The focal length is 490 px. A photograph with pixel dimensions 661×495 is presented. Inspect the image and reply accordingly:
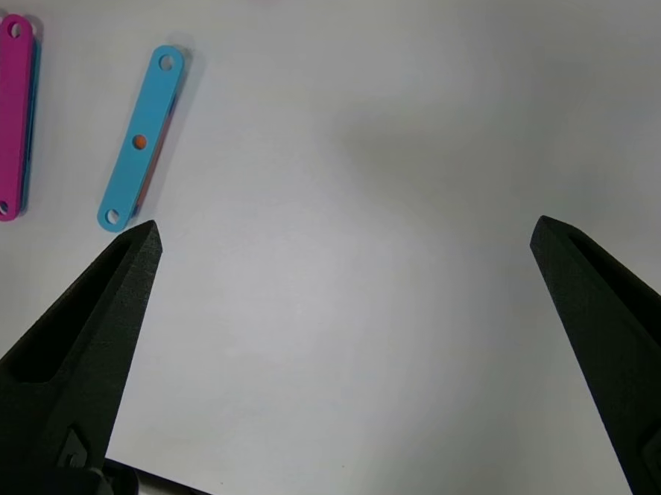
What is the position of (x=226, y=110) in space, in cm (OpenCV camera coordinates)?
(-6.5, -8.5, 30.0)

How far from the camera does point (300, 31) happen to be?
291 mm

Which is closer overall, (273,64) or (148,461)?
(273,64)

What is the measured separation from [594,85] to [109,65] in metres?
0.29

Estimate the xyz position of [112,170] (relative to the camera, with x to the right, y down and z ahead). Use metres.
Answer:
(-0.142, -0.050, 0.310)

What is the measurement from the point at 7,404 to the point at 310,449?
27.2 cm

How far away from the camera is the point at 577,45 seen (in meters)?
0.28

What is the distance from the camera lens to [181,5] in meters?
0.29

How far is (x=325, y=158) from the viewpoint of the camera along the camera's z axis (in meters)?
0.30

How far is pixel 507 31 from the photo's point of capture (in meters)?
0.28

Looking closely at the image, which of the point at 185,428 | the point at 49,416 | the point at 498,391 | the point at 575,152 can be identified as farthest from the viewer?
the point at 185,428

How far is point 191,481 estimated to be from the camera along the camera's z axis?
1.098 ft

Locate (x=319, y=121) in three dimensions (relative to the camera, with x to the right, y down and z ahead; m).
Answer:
(-0.007, -0.076, 0.296)

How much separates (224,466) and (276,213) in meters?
0.18

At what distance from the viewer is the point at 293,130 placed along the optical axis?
11.73 inches

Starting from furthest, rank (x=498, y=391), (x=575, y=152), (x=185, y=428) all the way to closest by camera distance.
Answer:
(x=185, y=428), (x=498, y=391), (x=575, y=152)

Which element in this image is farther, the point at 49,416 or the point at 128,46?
the point at 128,46

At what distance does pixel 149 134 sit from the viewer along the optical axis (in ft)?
0.96

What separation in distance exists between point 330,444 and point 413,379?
71 millimetres

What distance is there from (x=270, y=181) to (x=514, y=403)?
0.678 ft

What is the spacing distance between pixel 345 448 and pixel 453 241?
0.15m

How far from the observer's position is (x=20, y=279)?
32.7cm

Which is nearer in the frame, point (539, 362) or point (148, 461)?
point (539, 362)
